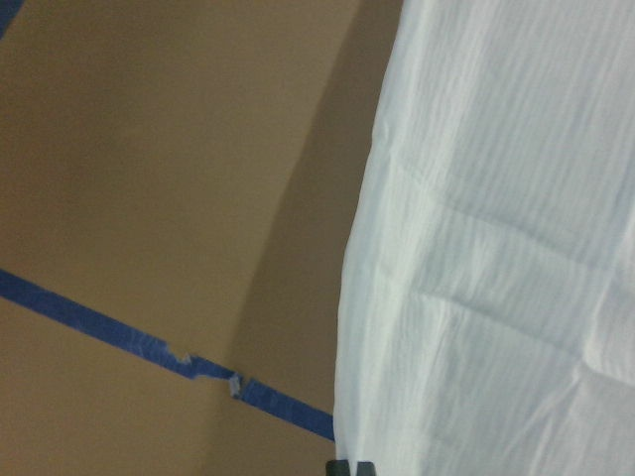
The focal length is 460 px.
- Point <201, 306> or point <600, 34>: which one is nearer the camera?
- point <201, 306>
- What depth would a depth sensor at the camera report for point <549, 411>?
- 214 millimetres
- depth of point <120, 106>
- 192 millimetres
- How far does point <600, 34> sit from point <298, 30>?
- 149 millimetres
- Tell me the distance from the viewpoint to point <298, 30>.
- 204 millimetres
- depth of point <184, 366>
- 192 millimetres
- Camera-to-point <198, 291> range?
- 194 millimetres
